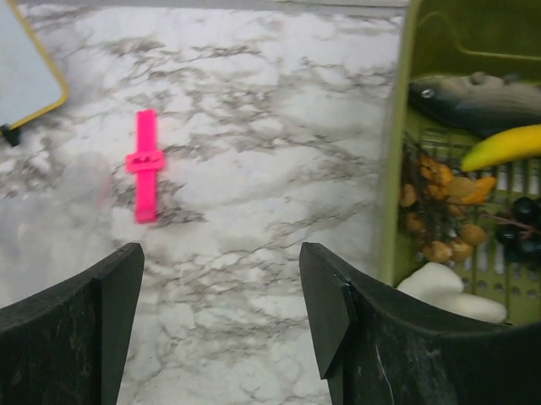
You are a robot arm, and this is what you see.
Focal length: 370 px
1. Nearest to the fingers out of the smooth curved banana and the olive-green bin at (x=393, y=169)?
The olive-green bin
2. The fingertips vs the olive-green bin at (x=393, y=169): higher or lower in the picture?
Lower
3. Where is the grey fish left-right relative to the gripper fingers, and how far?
Right 28.3 cm
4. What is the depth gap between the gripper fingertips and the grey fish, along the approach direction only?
25.3 cm
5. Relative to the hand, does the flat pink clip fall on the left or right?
Left
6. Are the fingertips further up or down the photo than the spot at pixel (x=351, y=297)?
Up
